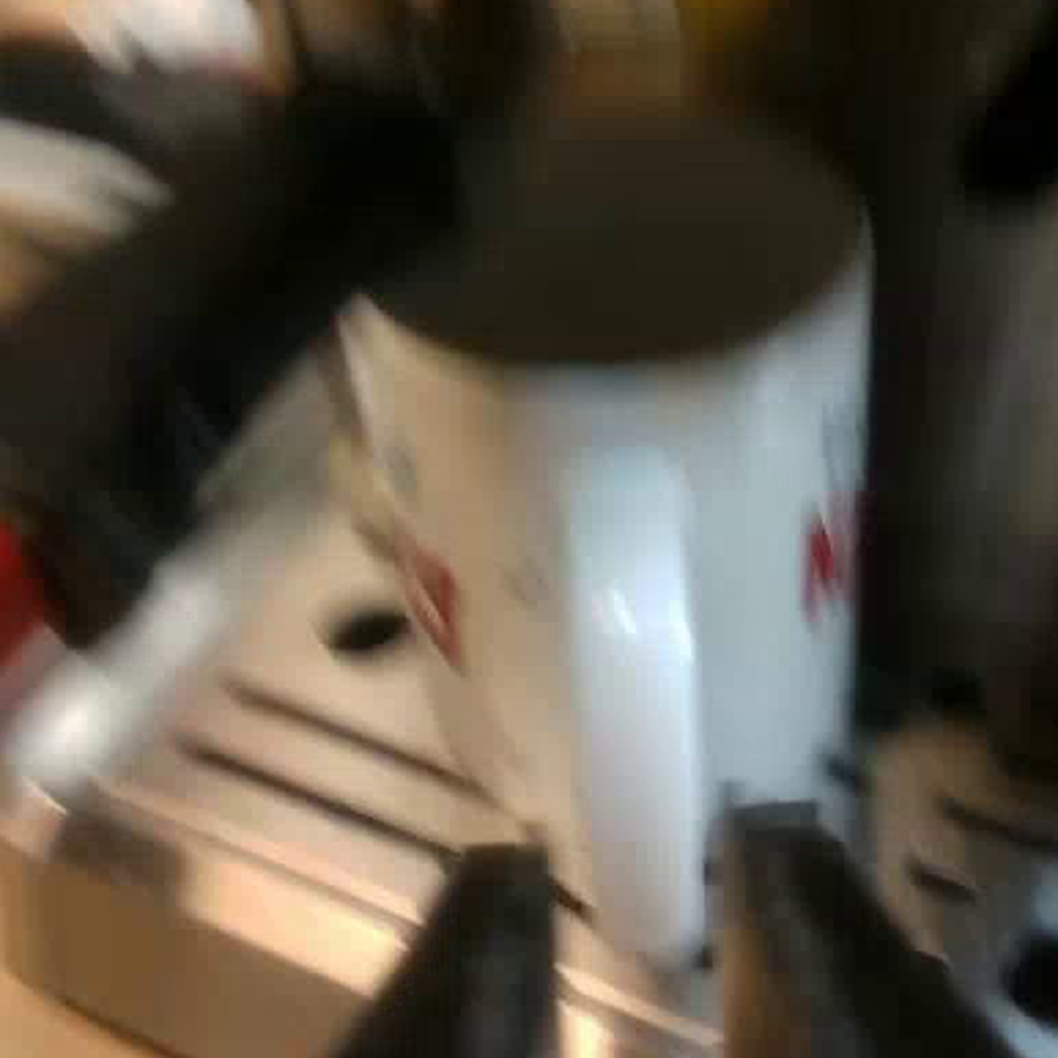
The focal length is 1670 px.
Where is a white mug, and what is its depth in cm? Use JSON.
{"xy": [612, 398], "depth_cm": 22.7}
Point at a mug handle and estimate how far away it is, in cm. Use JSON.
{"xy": [631, 598], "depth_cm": 23.6}
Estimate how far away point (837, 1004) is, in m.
0.098
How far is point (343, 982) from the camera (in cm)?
28.2
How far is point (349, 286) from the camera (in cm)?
19.7
